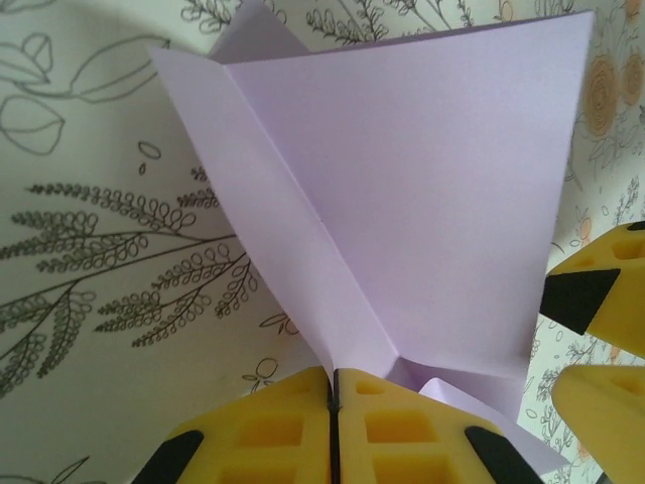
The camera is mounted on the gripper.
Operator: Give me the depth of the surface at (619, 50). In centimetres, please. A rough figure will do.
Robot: It's about 20 centimetres away.
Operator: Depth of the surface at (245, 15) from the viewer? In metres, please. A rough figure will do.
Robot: About 0.09 metres from the camera.
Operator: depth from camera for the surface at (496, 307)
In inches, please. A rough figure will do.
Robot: It's roughly 4 inches from the lens.
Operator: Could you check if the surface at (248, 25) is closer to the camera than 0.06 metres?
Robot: no
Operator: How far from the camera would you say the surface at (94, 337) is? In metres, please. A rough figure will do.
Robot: It's about 0.08 metres away.
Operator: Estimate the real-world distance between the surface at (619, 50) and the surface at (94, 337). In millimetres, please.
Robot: That's roughly 257 millimetres.
